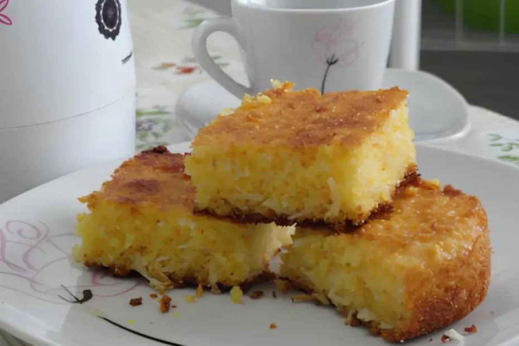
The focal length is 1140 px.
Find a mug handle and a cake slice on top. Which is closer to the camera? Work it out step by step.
Mug handle: at (206, 58), depth ≈ 57.0 cm
Cake slice on top: at (304, 156), depth ≈ 41.6 cm
Comparison: 41.6 < 57.0
Closer to the camera: cake slice on top
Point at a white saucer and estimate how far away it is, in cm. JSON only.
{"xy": [423, 106], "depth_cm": 58.5}
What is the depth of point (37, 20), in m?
0.461
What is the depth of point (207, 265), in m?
0.435
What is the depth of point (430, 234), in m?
0.407
